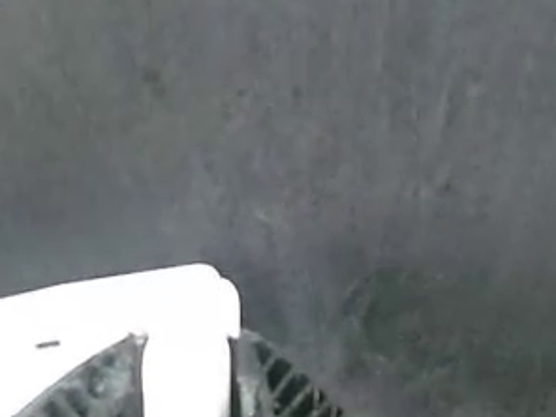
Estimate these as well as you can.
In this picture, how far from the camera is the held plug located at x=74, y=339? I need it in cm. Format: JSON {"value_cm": 13.3}
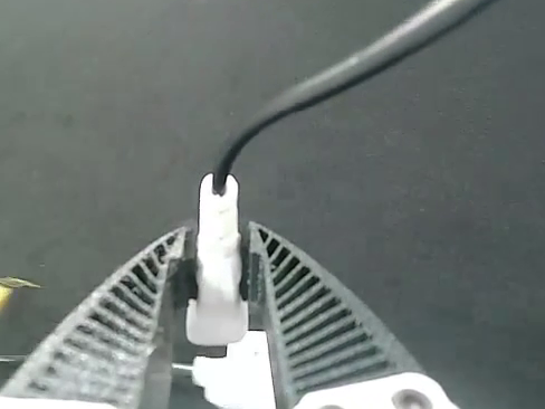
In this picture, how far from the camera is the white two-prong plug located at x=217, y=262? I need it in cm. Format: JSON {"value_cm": 12.9}
